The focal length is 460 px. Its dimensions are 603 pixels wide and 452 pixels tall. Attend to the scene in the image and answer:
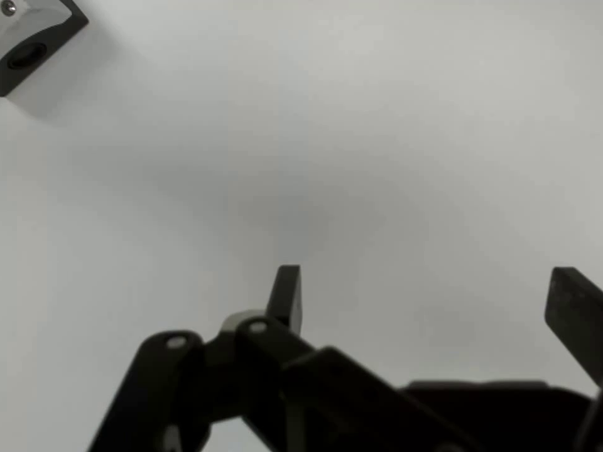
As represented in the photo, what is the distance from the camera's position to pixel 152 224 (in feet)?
1.122

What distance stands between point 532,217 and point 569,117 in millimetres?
73

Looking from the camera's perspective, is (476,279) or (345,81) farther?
(476,279)

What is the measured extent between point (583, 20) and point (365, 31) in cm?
14.4

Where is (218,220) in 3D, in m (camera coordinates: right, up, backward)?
(-0.059, 0.004, -0.338)

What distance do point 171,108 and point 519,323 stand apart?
0.988 ft

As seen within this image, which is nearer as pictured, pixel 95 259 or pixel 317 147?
pixel 317 147

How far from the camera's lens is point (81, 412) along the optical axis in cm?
38.4

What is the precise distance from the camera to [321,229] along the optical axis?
33.6 cm

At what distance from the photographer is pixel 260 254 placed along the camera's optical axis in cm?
34.3

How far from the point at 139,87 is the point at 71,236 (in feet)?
0.389

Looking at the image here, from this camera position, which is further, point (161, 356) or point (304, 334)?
point (304, 334)

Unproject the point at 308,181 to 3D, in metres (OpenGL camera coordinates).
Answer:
(0.006, 0.031, -0.328)

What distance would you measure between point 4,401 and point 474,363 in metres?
0.373

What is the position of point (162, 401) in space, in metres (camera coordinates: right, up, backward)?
(-0.027, -0.034, -0.092)

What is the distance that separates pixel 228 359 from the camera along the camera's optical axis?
0.372 ft

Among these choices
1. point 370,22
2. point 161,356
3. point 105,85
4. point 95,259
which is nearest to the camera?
point 161,356

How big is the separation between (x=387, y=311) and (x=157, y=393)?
27.4 cm

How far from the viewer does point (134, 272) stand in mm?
352

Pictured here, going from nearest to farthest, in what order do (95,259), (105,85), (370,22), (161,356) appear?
1. (161,356)
2. (370,22)
3. (105,85)
4. (95,259)

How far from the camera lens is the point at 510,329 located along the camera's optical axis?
34.6 centimetres

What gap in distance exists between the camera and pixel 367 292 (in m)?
0.346

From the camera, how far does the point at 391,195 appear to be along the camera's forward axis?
1.071 ft
